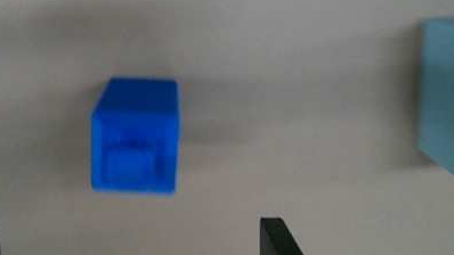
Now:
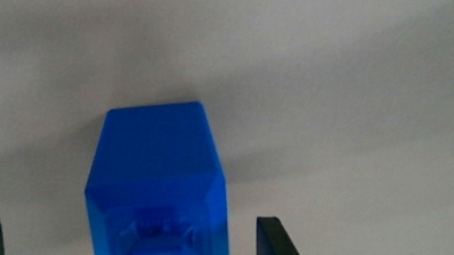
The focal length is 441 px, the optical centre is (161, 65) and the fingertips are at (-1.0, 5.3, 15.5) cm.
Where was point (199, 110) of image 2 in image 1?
[174, 85]
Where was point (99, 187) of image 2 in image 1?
[102, 112]
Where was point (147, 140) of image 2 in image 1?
[134, 97]
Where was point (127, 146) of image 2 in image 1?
[120, 98]
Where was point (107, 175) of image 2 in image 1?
[108, 107]
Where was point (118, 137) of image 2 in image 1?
[116, 91]
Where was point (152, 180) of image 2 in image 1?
[134, 115]
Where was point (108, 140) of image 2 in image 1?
[110, 92]
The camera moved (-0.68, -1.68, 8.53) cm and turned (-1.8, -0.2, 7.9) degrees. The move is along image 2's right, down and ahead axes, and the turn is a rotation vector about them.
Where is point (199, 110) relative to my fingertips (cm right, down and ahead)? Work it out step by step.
Same point in image 1: (174, 85)
Lens distortion: small
Without the rotation = (174, 85) rotated by (1.8, 0.2, -7.9) degrees = (177, 69)
Disparity in y = 69 - 110 = -41 px
Pixels from centre = 69 - 65 = 4 px
Depth = (focal length * move down - pixels from centre * move ahead) / disparity = (441 * (-1.68) - 4 * 8.53) / (-41) = (-740.88 - 34.12) / (-41) = -775 / (-41) = 18.9 cm
Right of the camera = (x - centre x) * depth / focal length = (199 - 161) * 18.9 / 441 = 1.6 cm
Down from the camera = (y - centre y) * depth / focal length = (110 - 65) * 18.9 / 441 = 1.9 cm
Offset = (right, down, depth) - fingertips = (1.6, 1.9, 18.9) - (-1.0, 5.3, 15.5) = (2.6, -3.4, 3.4) cm
Is that point where the fingertips would close? no
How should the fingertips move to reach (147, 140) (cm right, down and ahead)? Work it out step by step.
Same point in image 1: (134, 97)
Lens distortion: small
Without the rotation = (134, 97) rotated by (1.8, 0.2, -7.9) degrees = (139, 86)
Disparity in y = 86 - 140 = -54 px
Pixels from centre = 86 - 65 = 21 px
Depth = (focal length * move down - pixels from centre * move ahead) / disparity = (441 * (-1.68) - 21 * 8.53) / (-54) = (-740.88 - 179.13) / (-54) = -920.01 / (-54) = 17.0 cm
Right of the camera = (x - centre x) * depth / focal length = (147 - 161) * 17.0 / 441 = -0.5 cm
Down from the camera = (y - centre y) * depth / focal length = (140 - 65) * 17.0 / 441 = 2.9 cm
Offset = (right, down, depth) - fingertips = (-0.5, 2.9, 17.0) - (-1.0, 5.3, 15.5) = (0.5, -2.4, 1.5) cm
Is that point where the fingertips would close? no
